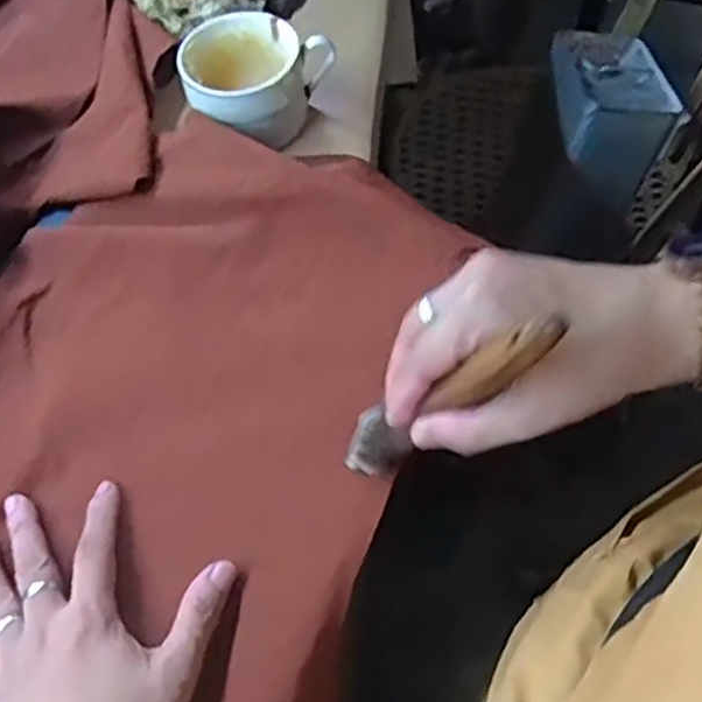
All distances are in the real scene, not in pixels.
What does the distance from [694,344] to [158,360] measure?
0.964 ft

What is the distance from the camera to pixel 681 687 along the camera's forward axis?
195 mm

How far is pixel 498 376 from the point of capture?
31.4 cm

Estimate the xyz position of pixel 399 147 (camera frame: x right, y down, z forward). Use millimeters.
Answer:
(63, -267, 1050)

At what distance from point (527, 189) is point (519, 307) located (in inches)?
30.22

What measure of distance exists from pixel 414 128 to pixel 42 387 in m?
0.757

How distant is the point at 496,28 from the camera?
1646 mm

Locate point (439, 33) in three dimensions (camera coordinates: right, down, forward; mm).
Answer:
(183, -662, 1665)

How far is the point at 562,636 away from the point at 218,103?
40.4 centimetres

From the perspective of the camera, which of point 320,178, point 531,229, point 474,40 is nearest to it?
point 320,178

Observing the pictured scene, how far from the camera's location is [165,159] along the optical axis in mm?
542

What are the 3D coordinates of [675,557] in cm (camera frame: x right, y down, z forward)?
(13.2, 8.4, 32.8)

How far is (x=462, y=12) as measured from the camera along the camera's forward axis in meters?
1.626

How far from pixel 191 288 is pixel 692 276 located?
0.944 feet

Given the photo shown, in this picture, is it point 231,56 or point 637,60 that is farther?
point 637,60

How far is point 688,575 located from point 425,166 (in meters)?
0.892

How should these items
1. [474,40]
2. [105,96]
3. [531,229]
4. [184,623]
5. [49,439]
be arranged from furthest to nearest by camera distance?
1. [474,40]
2. [531,229]
3. [105,96]
4. [49,439]
5. [184,623]

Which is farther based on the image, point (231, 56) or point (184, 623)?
point (231, 56)

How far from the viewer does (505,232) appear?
3.393ft

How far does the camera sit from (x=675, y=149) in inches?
41.02

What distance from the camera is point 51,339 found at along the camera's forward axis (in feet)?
1.573

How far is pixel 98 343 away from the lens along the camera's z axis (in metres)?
0.480

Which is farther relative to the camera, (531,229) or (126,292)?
(531,229)
